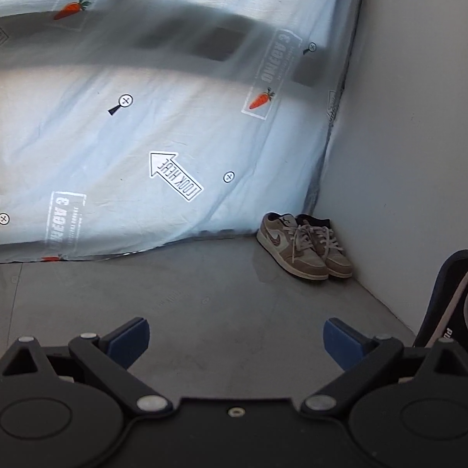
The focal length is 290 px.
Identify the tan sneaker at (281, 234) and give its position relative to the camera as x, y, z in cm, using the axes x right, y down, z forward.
(10.9, -3.6, 73.5)
